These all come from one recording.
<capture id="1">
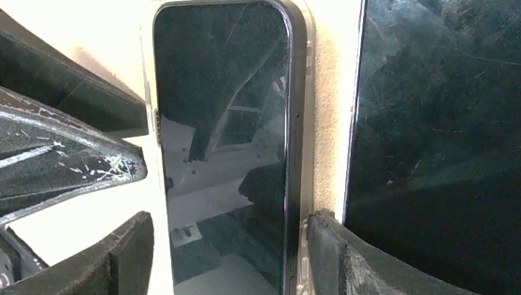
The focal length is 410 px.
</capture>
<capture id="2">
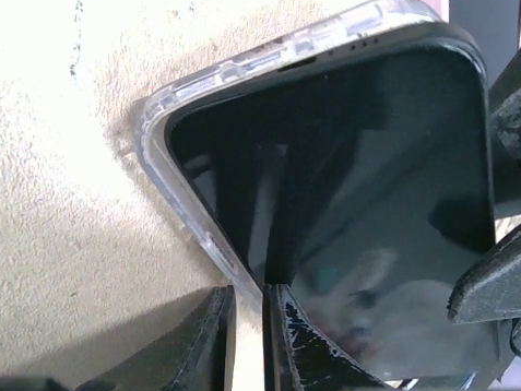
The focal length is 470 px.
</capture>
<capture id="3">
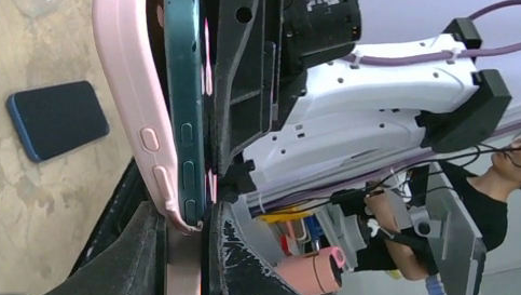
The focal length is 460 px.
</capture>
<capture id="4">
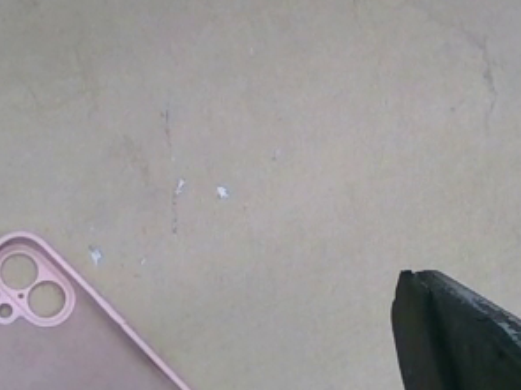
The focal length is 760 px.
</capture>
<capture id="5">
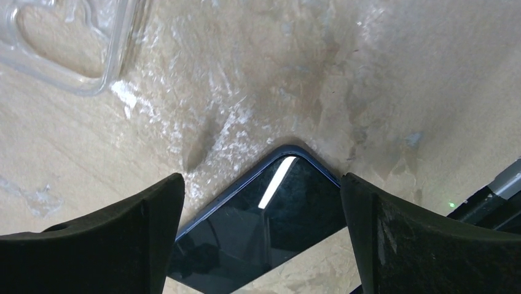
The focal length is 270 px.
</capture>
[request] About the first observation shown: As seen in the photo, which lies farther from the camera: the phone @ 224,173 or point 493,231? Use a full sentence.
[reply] Between the phone @ 224,173 and point 493,231, the object deeper in the scene is the phone @ 224,173.
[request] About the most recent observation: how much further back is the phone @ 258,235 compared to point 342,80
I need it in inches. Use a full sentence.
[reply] The depth gap between point 342,80 and the farther phone @ 258,235 is 2.1 inches.
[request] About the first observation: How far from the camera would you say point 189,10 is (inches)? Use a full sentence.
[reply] The depth of point 189,10 is 5.8 inches.
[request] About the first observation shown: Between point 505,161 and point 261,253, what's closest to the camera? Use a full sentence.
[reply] The nearer to the camera, of point 505,161 and point 261,253, is point 505,161.
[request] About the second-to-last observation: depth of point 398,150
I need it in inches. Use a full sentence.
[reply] The estimated depth of point 398,150 from the camera is 16.7 inches.
